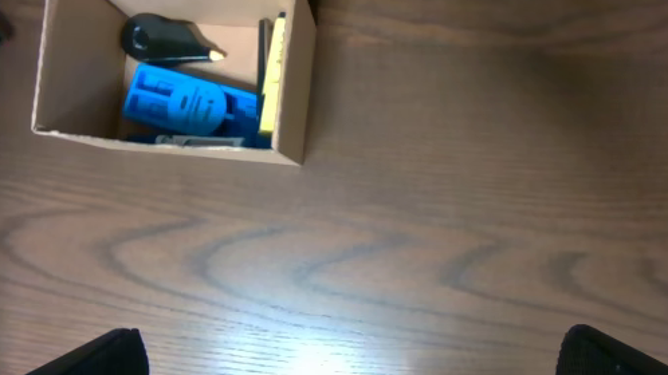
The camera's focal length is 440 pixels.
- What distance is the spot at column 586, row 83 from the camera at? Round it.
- 39 cm
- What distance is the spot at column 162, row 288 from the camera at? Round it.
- 42 cm
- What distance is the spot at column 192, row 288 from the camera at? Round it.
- 42 cm
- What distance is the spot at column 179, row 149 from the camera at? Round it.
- 34 cm
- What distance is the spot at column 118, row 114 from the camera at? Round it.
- 43 cm
